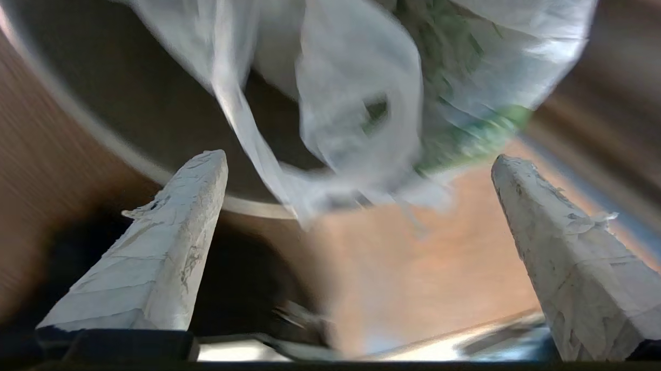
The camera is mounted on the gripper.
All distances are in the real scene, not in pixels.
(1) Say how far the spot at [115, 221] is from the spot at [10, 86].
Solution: 20.4 cm
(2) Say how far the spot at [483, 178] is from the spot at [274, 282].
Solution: 50.7 cm
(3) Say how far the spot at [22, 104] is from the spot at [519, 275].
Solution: 115.3 cm
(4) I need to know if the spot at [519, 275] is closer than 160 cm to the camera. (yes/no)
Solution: yes
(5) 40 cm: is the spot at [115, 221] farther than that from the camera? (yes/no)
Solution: yes
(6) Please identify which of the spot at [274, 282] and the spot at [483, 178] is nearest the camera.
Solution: the spot at [274, 282]
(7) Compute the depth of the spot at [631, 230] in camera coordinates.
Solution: 36.5 cm
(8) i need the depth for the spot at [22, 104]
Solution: 39.0 cm
